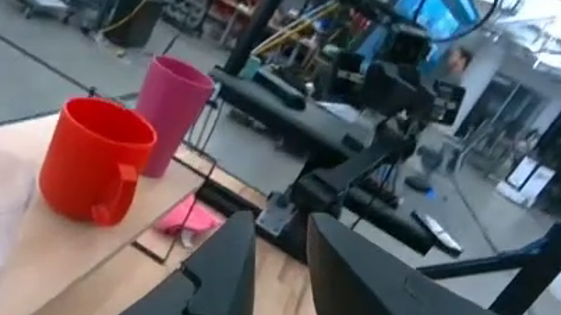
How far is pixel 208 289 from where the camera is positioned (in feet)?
0.220

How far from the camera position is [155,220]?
1.614 feet

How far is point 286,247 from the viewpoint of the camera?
37.79 inches

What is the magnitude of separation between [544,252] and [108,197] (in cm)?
71.5

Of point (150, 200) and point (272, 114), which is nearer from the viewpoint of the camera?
point (150, 200)

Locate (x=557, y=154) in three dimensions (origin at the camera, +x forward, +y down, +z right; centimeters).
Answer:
(467.1, -3.6, 271.3)

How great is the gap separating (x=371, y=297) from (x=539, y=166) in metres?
5.332

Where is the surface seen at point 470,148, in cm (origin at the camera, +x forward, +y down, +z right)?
(496.3, -9.8, 200.2)

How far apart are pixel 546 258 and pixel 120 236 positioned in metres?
0.694

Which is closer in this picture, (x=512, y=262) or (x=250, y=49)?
(x=512, y=262)

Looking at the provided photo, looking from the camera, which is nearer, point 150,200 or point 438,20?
point 150,200

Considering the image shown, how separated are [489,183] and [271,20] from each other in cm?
433.1

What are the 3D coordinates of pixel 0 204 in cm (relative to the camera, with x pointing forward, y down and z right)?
(31.7, 3.5, -20.8)

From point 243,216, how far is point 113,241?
351mm

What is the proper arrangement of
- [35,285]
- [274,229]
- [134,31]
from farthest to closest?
[134,31]
[274,229]
[35,285]

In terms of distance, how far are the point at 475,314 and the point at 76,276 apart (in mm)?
354

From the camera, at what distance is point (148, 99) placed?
507 millimetres

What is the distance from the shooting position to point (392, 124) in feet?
2.855

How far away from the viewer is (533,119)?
469.6 centimetres

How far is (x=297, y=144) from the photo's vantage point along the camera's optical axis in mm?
1255

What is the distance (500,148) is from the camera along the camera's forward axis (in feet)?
15.956

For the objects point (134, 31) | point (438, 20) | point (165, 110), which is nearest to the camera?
point (165, 110)

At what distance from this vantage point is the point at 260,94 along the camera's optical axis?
1.344 meters
